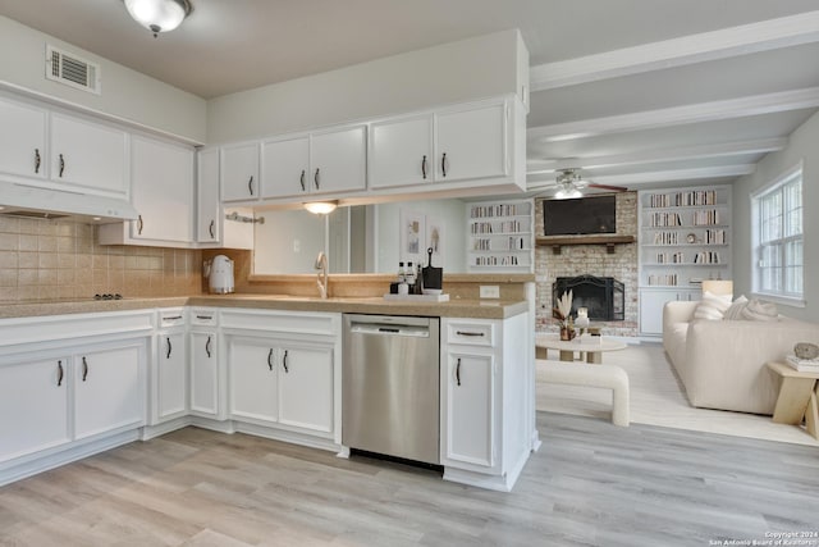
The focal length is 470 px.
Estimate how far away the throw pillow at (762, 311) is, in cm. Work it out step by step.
Edge pixels: (741, 313), (779, 314)
Real span ≈ 33.5 cm
Span in the image = √((779 - 741)² + (314 - 313)²) = 38 px
Distance from the camera = focal length × real span / span in the image = 470 × 33.5 / 38 = 414.3 cm
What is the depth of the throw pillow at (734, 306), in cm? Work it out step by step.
Edge pixels: (742, 294), (729, 320)
Real span ≈ 27.5 cm
Span in the image = √((742 - 729)² + (320 - 294)²) = 29 px
Distance from the camera = focal length × real span / span in the image = 470 × 27.5 / 29 = 445.7 cm
